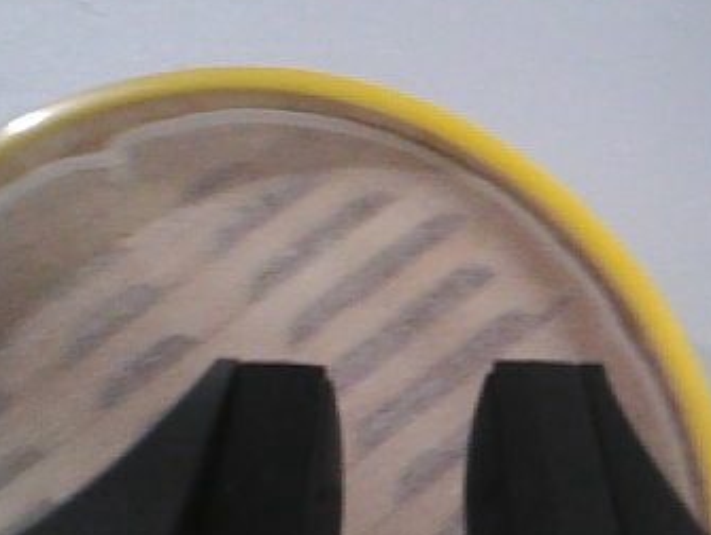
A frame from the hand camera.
Q1. What depth would a depth sensor at the camera report for the point at <283, 52>?
(A) 0.381 meters (B) 0.551 meters (C) 0.263 meters (D) 0.182 meters
A1. A

Q2. Could you work out the distance between the point at <24, 499> and the point at <605, 506>?
(A) 0.944 meters (B) 0.212 meters (C) 1.995 meters (D) 0.447 meters
A2. B

Q3. What's the as-the-crow-flies distance from the point at <442, 264> to the point at <533, 525>?
(A) 0.174 meters (B) 0.107 meters
A3. A

Q4. Find which of the point at <442, 264> and the point at <605, 506> lies farther from the camera.
(A) the point at <605, 506> (B) the point at <442, 264>
A4. B

Q5. the depth at the point at <533, 525>?
(A) 0.204 meters (B) 0.132 meters (C) 0.085 meters (D) 0.055 meters
A5. C

Q6. Judging by depth only, is the point at <699, 35> nearer to the viewer than the point at <24, 499>?
(A) Yes (B) No
A6. B

